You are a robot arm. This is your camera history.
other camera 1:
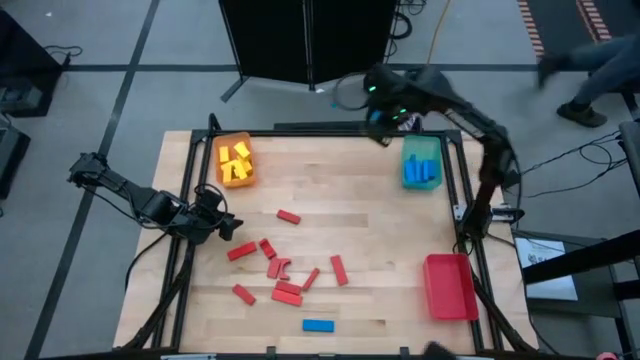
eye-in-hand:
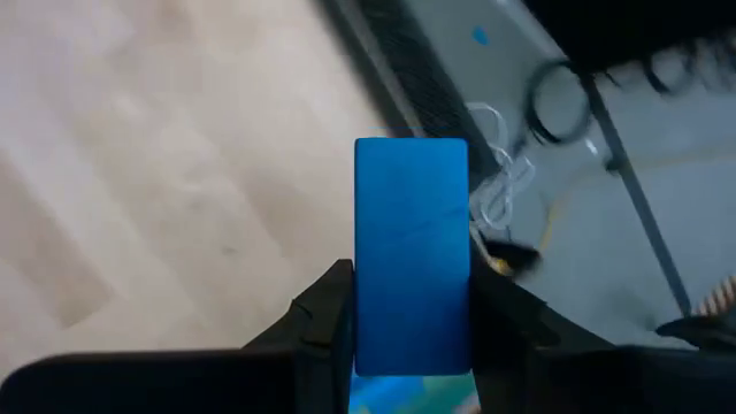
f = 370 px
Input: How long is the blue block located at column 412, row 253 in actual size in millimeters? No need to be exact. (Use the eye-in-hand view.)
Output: 57
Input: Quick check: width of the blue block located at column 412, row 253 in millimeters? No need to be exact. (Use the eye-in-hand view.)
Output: 28
